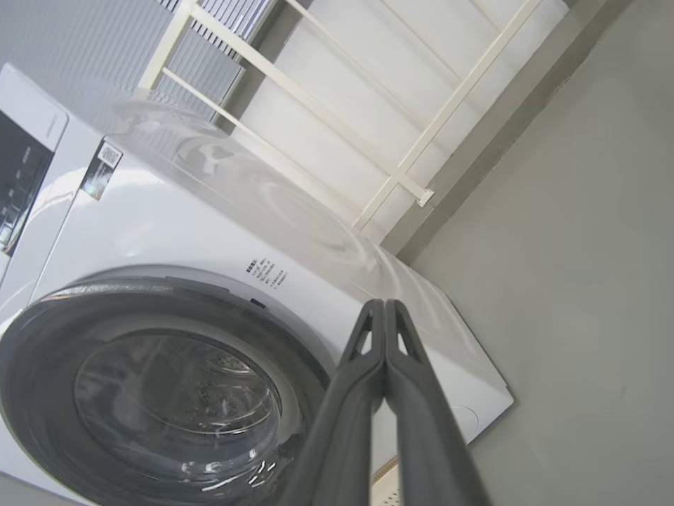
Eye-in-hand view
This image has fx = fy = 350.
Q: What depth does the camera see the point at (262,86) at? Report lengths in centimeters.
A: Approximately 109.9 cm
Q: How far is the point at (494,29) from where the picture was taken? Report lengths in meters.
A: Approximately 1.033 m
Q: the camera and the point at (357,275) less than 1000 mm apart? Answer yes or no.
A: Yes
